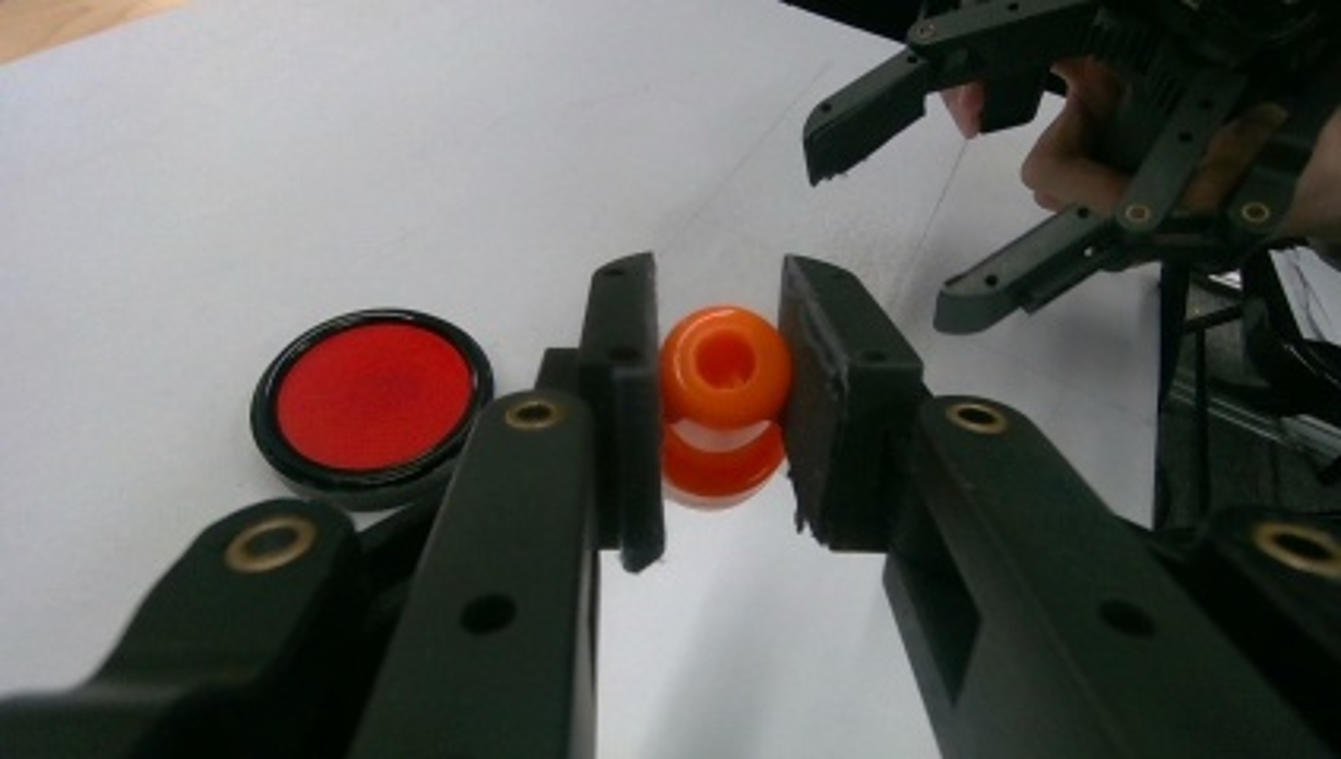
> Which side of the frame should the arm head for if it wants to avoid the red disc: right or left?
right
> To blur out the red disc for privacy, which half of the image can stay sharp, right or left?
right
